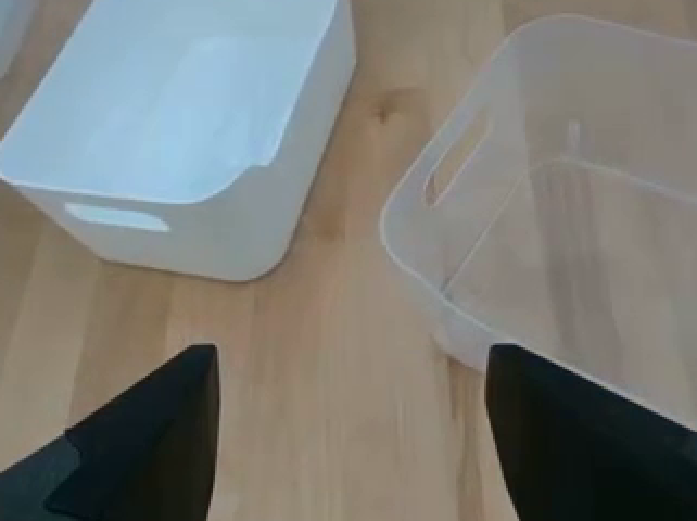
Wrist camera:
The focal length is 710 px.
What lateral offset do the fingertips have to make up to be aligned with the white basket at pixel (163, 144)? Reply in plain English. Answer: Compared with the fingertips, the white basket at pixel (163, 144) sits off to the side by 88 millimetres to the left.
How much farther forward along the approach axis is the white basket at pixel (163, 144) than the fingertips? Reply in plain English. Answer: The remaining forward travel before the fingers are even with the white basket at pixel (163, 144) is 336 millimetres.
